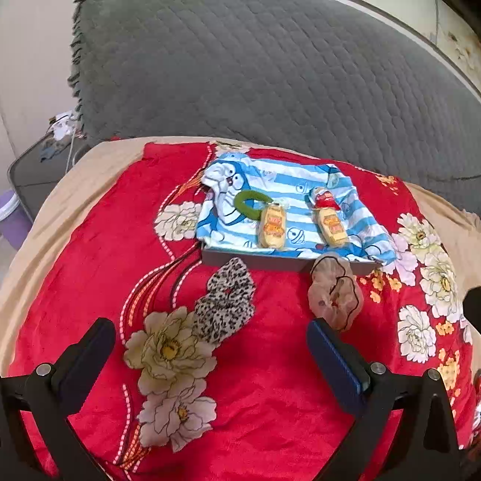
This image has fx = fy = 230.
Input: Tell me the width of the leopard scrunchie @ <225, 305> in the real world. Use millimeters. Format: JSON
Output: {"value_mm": 102}
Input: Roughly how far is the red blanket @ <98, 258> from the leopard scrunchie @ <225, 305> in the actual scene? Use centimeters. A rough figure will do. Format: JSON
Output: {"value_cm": 21}
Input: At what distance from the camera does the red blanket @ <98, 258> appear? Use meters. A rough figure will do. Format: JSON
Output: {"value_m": 0.34}
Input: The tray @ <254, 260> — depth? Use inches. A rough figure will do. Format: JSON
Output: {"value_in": 13}
